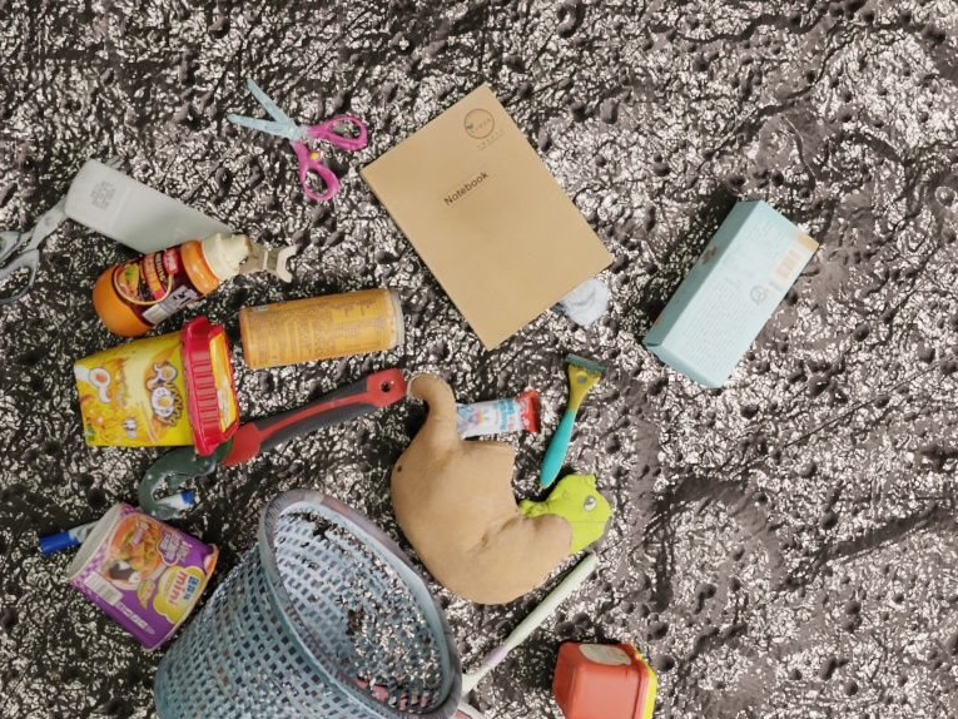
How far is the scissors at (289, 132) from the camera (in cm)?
106.4
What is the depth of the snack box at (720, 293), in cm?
110.5
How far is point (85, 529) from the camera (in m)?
1.06
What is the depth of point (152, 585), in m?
0.98
